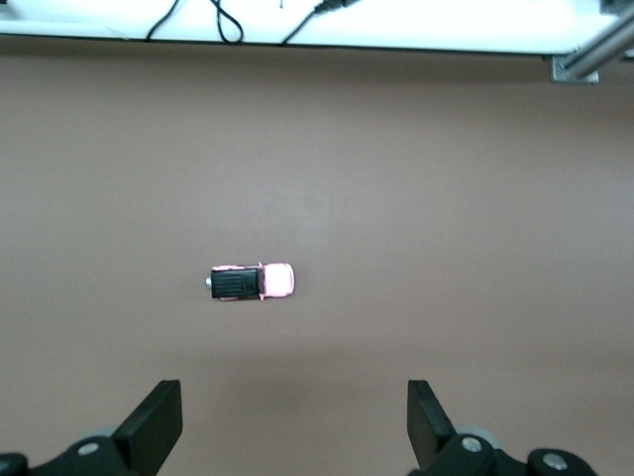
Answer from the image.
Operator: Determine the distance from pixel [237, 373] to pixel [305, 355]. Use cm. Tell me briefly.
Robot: The segment joining pixel [237, 373] and pixel [305, 355] has a length of 11.2 cm.
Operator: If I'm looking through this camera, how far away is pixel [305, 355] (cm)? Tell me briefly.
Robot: Pixel [305, 355] is at a depth of 61.8 cm.
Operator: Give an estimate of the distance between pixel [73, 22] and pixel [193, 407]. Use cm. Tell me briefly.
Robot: The distance of pixel [73, 22] from pixel [193, 407] is about 64.7 cm.
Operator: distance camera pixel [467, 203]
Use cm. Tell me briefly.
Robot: The depth of pixel [467, 203] is 64.1 cm.
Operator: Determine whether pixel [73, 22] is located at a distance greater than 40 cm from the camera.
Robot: Yes
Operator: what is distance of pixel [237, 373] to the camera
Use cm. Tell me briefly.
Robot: The range from the camera to pixel [237, 373] is 61.1 cm.
